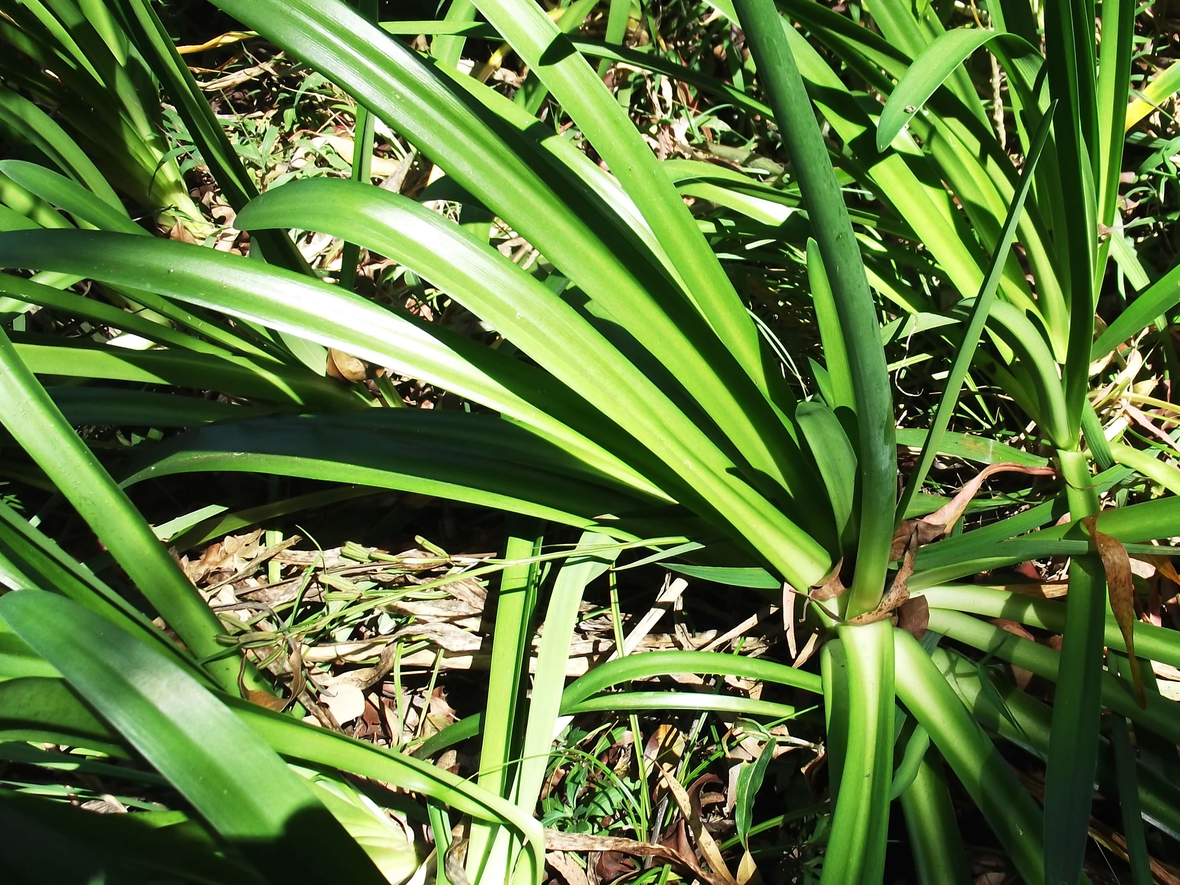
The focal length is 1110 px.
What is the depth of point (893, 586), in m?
0.534
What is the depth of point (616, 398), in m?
0.520
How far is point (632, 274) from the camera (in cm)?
53.3
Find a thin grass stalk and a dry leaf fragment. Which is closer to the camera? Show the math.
Thin grass stalk: pixel (363, 113), depth ≈ 64.4 cm
Dry leaf fragment: pixel (1120, 595), depth ≈ 49.1 cm
Compare the depths: 49.1 < 64.4
Closer to the camera: dry leaf fragment
